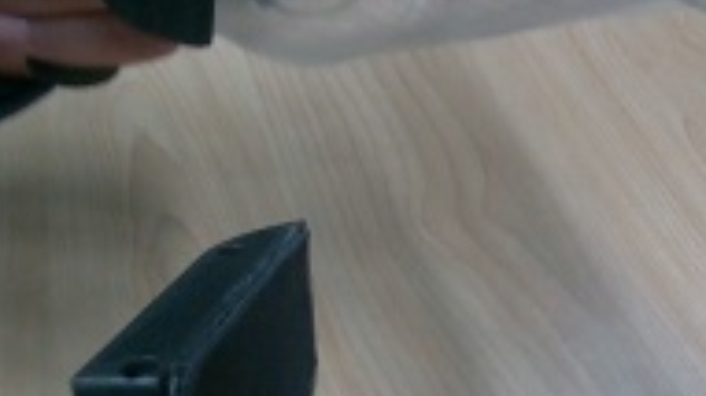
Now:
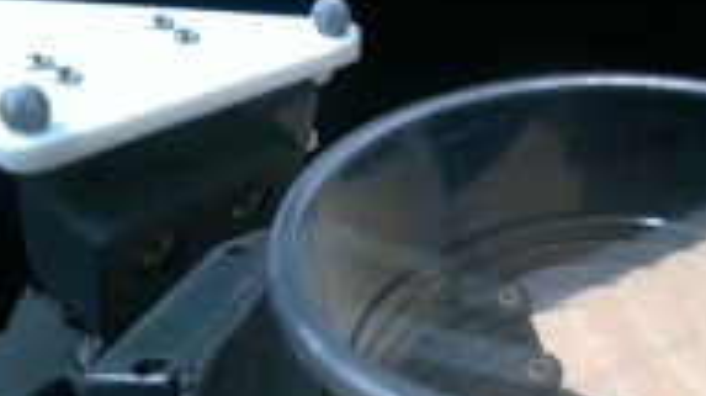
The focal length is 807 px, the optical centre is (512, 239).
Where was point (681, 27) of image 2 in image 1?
out of view
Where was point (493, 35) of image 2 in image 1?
out of view
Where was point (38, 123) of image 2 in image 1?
out of view
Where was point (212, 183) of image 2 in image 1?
out of view
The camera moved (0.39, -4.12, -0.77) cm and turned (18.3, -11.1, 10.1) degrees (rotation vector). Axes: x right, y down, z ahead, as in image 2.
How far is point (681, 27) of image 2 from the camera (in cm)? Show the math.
In image 1: out of view, so can't triangulate
Depth ≈ 103.3 cm
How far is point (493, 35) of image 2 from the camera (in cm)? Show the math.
In image 1: out of view, so can't triangulate
Depth ≈ 90.7 cm
